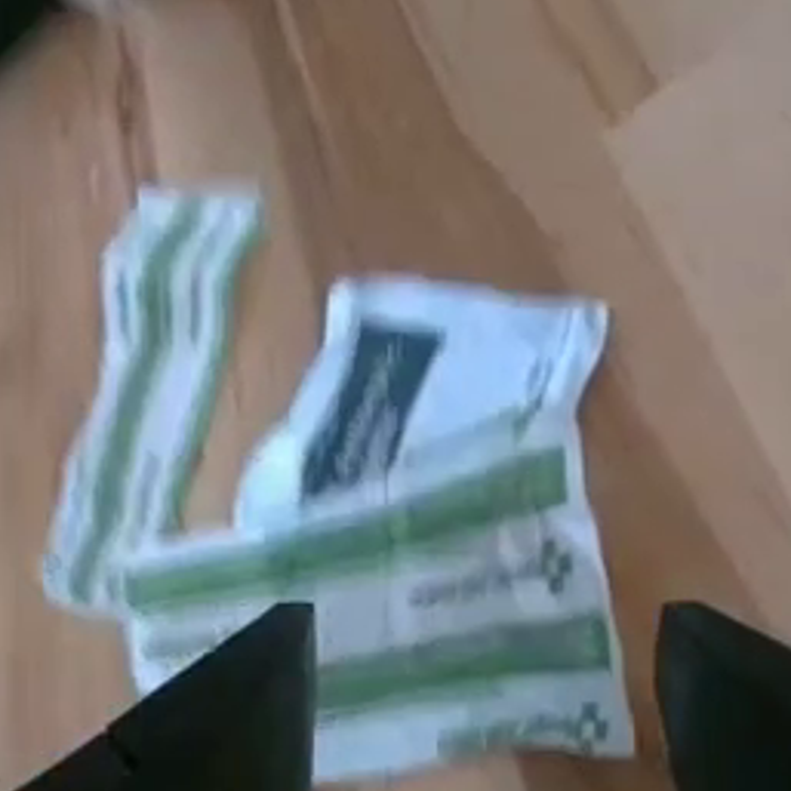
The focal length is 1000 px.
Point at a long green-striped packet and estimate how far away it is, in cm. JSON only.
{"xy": [444, 564], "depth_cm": 13.4}
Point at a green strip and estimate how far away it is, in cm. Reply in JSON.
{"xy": [515, 487], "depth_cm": 13.1}
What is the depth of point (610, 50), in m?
0.147
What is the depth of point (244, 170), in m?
0.196
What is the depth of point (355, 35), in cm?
18.8
